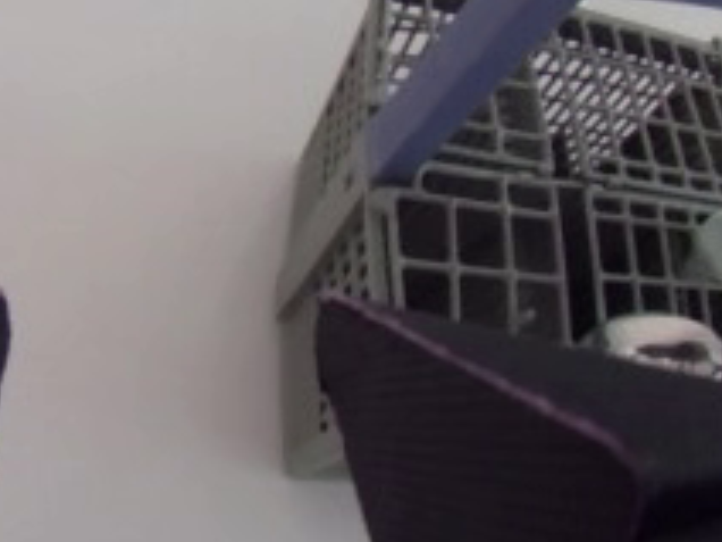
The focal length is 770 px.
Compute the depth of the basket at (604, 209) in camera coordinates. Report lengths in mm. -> 231 mm.
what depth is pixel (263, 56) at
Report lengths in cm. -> 35.6 cm.
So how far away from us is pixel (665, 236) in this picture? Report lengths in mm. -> 234 mm.
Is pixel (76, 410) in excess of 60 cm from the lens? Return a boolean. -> False
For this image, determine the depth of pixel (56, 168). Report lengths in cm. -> 30.0 cm.
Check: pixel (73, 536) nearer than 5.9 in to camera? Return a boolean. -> False
